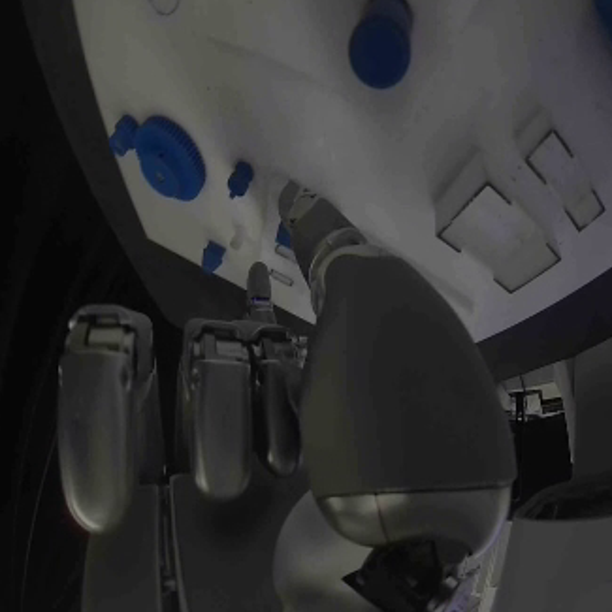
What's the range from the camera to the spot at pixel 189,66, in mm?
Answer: 111 millimeters
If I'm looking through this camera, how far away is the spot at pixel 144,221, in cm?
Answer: 26.8 centimeters
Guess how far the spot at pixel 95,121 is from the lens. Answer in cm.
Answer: 15.8 centimeters
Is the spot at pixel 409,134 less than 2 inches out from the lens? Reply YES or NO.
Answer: NO
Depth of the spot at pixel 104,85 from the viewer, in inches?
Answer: 5.0 inches
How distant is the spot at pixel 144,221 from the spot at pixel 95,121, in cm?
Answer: 12.2 centimeters
